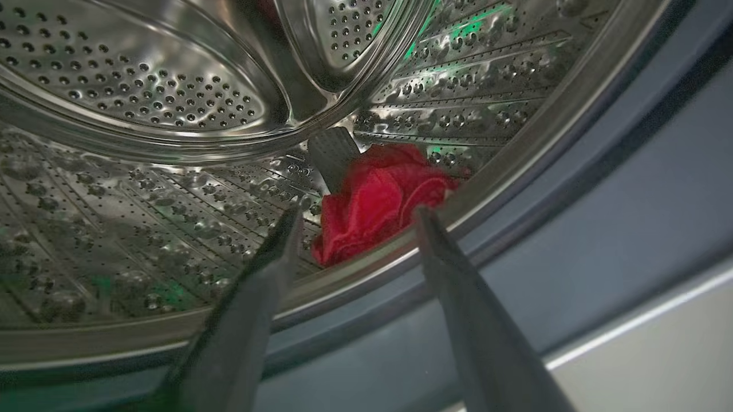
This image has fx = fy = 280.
estimated depth of the crumpled red garment located at x=380, y=198: 10.1 in
the spot at pixel x=572, y=102 behind the spot at pixel x=657, y=32 (depth): 1.6 in
depth to the spot at pixel x=606, y=155: 5.9 in
